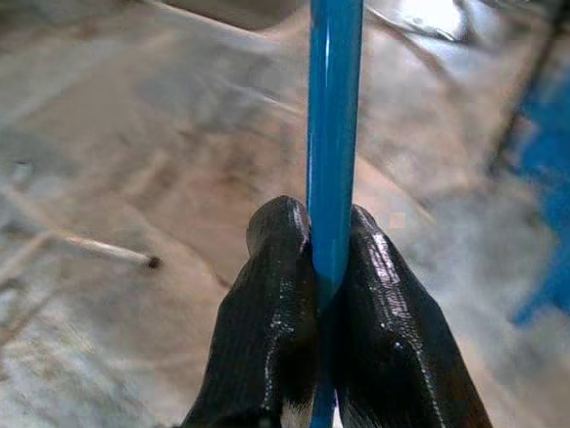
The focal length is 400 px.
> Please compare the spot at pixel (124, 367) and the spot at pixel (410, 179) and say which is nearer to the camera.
The spot at pixel (124, 367).
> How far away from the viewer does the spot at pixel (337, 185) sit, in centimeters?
Around 6.5 cm.
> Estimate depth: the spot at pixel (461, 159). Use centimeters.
Around 106.8 cm.
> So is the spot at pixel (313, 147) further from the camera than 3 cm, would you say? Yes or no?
Yes.
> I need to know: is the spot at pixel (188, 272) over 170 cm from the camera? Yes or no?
No.
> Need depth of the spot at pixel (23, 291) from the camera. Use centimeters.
Around 95.4 cm.
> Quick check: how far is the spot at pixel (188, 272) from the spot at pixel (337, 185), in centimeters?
Around 92.5 cm.
